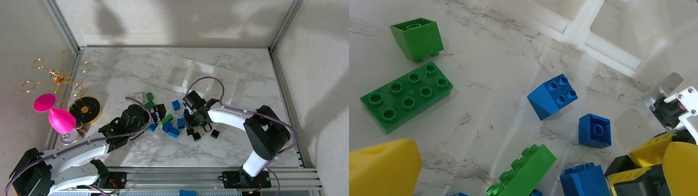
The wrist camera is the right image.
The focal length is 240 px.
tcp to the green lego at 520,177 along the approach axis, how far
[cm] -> 6.7 centimeters
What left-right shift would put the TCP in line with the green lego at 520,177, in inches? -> Left 0.7 inches
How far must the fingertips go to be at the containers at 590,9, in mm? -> 236 millimeters
